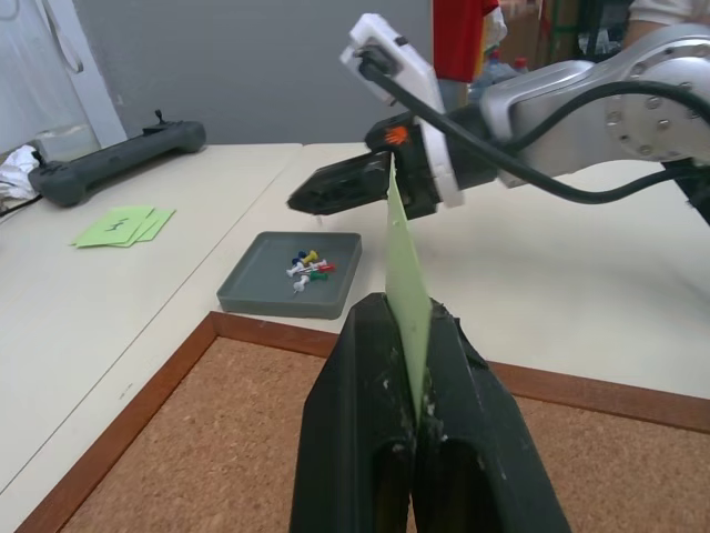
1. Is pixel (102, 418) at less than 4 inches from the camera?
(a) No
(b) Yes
(a) No
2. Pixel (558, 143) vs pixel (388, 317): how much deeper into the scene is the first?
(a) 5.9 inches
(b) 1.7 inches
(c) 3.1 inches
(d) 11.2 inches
(a) 5.9 inches
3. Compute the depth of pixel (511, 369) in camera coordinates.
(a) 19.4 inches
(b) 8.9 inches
(b) 8.9 inches
